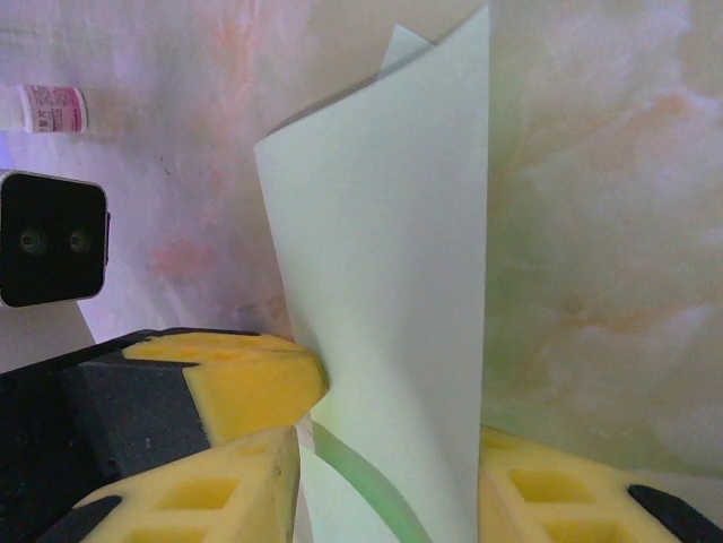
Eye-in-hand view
[request] How far do the arm's fingertips sit from the small white bottle at (51, 109)?
1) 0.546 m
2) 0.298 m
[reply] 2) 0.298 m
